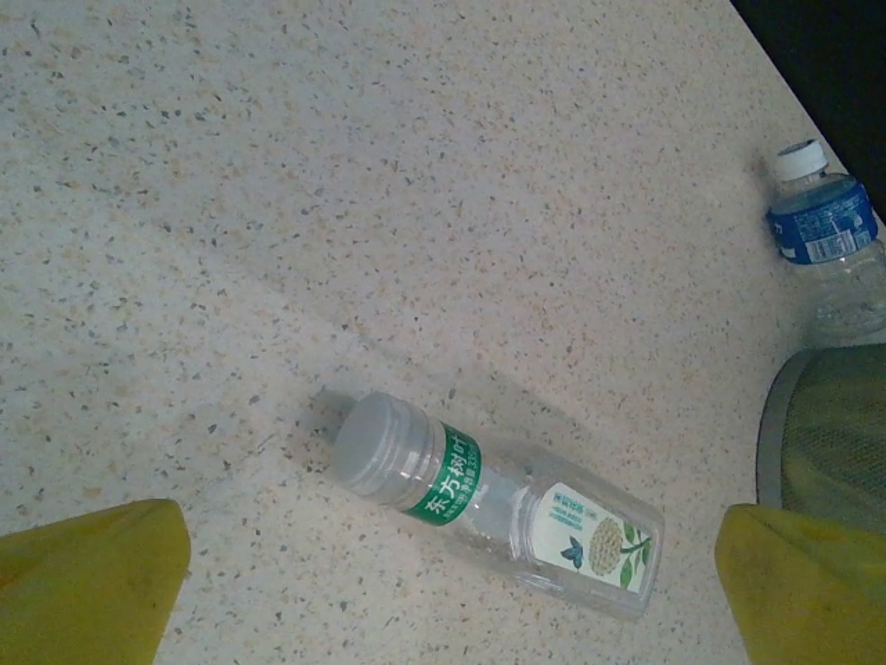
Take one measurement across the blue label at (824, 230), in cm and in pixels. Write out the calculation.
Real size ~ 4.4 cm
Edge pixels: (817, 206), (834, 259)
Apparent size = sqrt((834 - 817)**2 + (259 - 206)**2) = 56 px
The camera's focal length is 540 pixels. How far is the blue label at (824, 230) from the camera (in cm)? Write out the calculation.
Distance from the camera = focal length * real size / apparent size = 540 * 4.4 / 56 = 42.4 cm
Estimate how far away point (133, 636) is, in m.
0.080
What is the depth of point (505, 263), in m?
0.292
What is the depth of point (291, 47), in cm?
23.3
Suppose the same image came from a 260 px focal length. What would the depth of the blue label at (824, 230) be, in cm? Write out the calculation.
Distance from the camera = focal length * real size / apparent size = 260 * 4.4 / 56 = 20.4 cm
